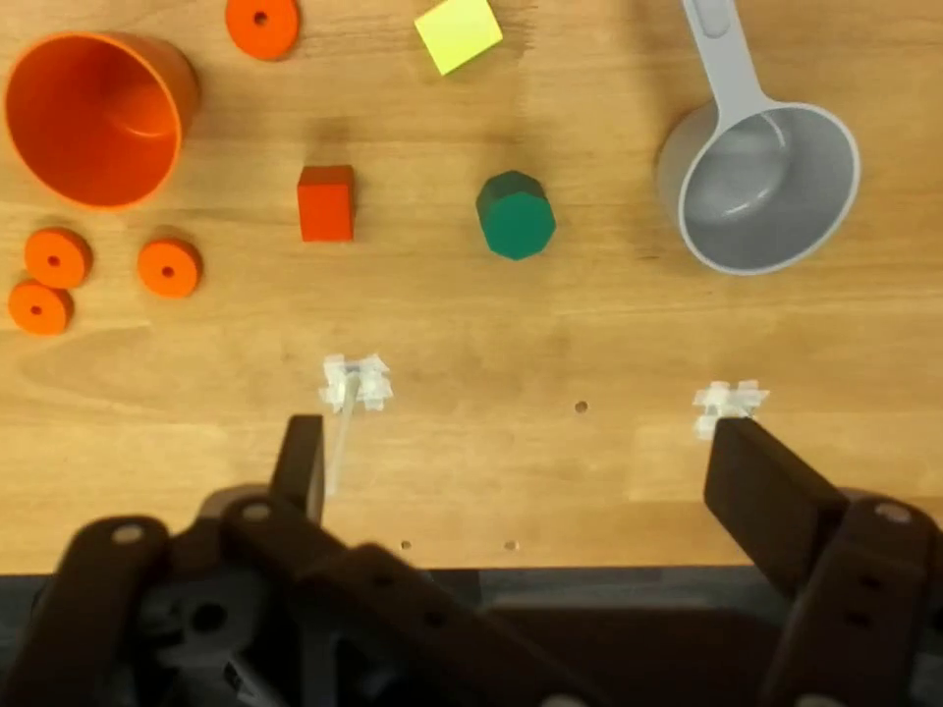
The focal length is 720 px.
<question>Measured side to side, is the green block seen at (519, 217) larger than 9.1 centimeters?
[1] No
[2] Yes</question>
<answer>1</answer>
<question>Please compute the straight-line distance between the green block seen at (519, 217) and the yellow block seen at (458, 34).
[1] 9.5 centimeters
[2] 14.1 centimeters</question>
<answer>1</answer>
<question>Estimate depth: the green block seen at (519, 217).
[1] 15.8 centimeters
[2] 24.6 centimeters
[3] 38.1 centimeters</question>
<answer>3</answer>
